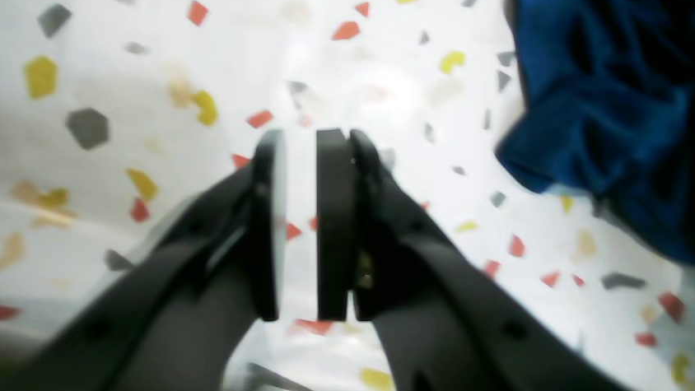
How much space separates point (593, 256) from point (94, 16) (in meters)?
0.217

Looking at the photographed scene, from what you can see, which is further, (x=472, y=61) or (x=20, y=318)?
(x=472, y=61)

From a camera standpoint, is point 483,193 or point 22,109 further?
point 483,193

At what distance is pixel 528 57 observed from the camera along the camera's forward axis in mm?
188

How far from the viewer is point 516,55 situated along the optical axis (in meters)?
0.190

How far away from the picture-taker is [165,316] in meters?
0.065

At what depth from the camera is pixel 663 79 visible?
0.197 m

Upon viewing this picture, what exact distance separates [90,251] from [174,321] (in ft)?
0.326

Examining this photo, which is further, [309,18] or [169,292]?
[309,18]

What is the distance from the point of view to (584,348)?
0.628 ft

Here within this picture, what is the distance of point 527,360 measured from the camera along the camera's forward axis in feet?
0.196

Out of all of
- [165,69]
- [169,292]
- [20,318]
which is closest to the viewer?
[169,292]

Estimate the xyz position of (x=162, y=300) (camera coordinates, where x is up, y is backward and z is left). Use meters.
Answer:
(-0.016, -0.066, 0.028)

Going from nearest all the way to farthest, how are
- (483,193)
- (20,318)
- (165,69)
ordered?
(20,318)
(165,69)
(483,193)

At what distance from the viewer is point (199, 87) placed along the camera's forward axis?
15.9 centimetres

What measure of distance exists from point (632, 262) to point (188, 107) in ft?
0.634

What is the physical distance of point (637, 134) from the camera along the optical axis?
0.589 ft

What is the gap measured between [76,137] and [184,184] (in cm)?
4.1

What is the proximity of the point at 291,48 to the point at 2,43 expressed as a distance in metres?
0.101

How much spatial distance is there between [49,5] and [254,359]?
144 millimetres

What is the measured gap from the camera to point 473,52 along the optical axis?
0.185m

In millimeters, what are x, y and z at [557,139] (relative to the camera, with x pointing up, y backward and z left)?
(22, -179, -80)

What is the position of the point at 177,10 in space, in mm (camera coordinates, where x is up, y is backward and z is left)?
(68, -158, 63)
